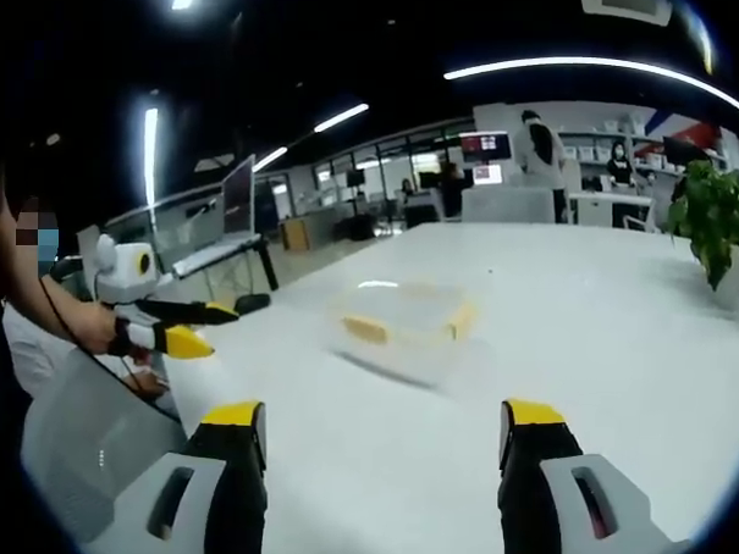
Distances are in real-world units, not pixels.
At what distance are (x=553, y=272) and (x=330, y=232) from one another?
492.3cm

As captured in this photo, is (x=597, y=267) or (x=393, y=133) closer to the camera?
(x=597, y=267)

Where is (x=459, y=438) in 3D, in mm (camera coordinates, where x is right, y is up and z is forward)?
(77, -141, 184)

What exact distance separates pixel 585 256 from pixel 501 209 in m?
0.593

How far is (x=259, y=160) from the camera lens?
16.142 feet

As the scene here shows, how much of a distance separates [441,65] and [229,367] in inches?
180.53

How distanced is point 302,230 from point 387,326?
192.26 inches

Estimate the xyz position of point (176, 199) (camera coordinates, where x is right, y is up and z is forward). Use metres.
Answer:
(-4.040, 1.632, 4.130)

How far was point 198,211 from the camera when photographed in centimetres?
446.9

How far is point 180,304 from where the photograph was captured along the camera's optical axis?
268 mm

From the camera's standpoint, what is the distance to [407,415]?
22.4 cm

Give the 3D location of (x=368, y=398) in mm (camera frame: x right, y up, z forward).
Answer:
(-2, -130, 257)

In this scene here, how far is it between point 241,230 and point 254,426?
76.6cm

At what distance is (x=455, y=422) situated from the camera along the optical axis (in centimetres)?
20.2

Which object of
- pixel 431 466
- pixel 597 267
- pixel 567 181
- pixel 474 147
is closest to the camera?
pixel 431 466

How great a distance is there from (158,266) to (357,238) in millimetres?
4285

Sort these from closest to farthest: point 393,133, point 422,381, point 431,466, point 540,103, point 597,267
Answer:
point 431,466 < point 422,381 < point 597,267 < point 540,103 < point 393,133

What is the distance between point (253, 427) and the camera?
0.076 m

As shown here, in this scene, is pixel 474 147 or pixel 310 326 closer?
pixel 310 326

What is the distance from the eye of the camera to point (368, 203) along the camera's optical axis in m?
5.329

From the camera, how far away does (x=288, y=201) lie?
5278mm

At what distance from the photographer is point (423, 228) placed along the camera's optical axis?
1.140m

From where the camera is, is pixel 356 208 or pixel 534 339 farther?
pixel 356 208
